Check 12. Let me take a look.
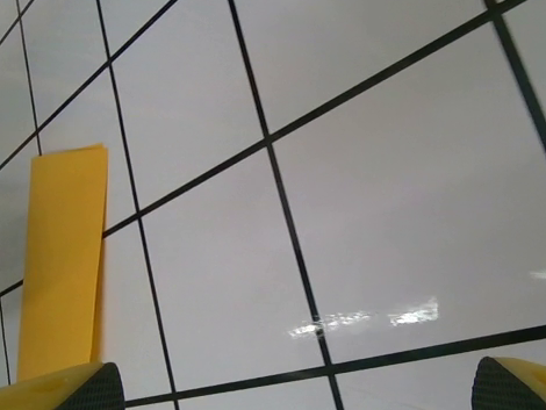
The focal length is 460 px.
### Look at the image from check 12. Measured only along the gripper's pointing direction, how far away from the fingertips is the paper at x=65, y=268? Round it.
19 cm.

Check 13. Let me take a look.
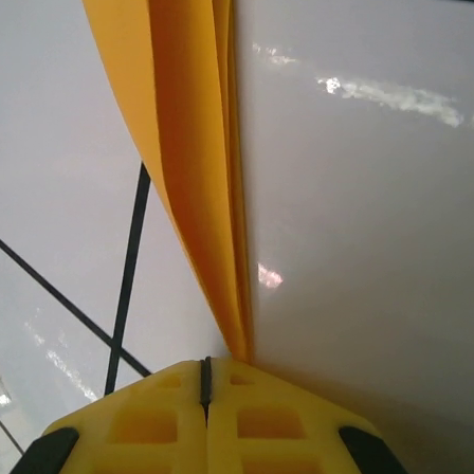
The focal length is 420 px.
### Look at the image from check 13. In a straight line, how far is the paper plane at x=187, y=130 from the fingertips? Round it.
6 cm.

